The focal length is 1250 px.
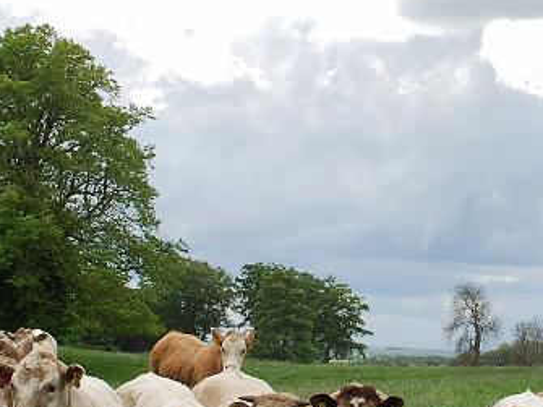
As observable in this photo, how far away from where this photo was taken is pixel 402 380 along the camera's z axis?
38311 millimetres

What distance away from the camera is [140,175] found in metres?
45.3

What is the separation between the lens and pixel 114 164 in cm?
4461

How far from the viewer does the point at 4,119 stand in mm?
44834

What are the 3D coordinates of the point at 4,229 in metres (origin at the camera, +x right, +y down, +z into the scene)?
(-8.52, 0.85, 41.20)

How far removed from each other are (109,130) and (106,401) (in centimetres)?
3211

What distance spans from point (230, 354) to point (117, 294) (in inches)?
803

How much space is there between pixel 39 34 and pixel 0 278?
10.3m

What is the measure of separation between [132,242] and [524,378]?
15.4 m

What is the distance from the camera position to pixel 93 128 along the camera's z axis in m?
44.4

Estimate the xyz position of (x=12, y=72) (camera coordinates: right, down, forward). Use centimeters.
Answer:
(-928, -472, 4646)

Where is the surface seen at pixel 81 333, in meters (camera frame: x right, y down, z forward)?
(-6.74, 4.66, 45.56)

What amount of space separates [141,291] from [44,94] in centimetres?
771

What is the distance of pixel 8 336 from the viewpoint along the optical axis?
1794cm

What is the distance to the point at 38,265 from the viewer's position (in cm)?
4157

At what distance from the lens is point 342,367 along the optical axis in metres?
46.1

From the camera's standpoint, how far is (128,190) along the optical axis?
148 ft

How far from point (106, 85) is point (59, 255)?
8.08 m
